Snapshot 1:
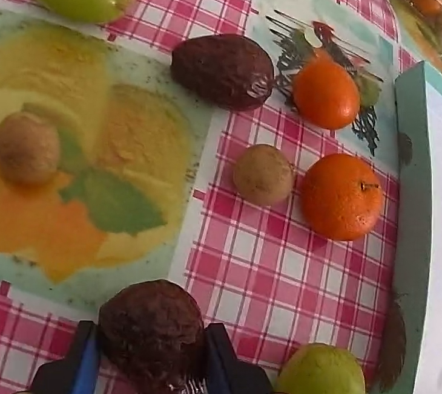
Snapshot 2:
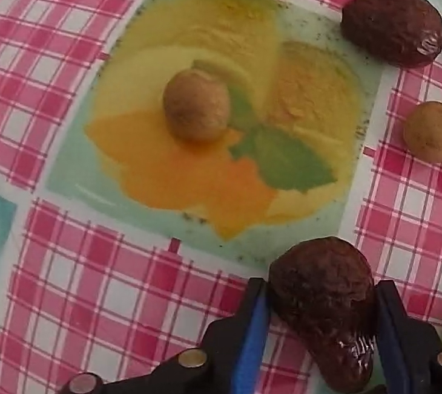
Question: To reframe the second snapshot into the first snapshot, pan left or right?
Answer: Right.

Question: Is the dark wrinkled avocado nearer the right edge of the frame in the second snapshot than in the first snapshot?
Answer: Yes.

